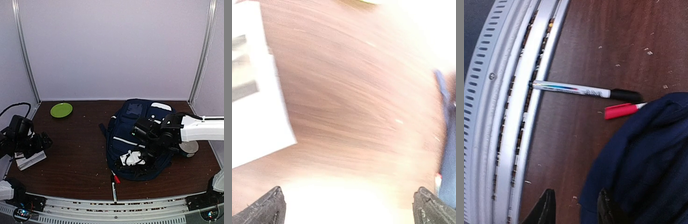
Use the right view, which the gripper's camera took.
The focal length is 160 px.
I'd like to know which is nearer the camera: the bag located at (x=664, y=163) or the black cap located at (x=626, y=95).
bag

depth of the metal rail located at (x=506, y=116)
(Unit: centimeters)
20.3

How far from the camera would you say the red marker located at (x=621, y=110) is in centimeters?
18.5

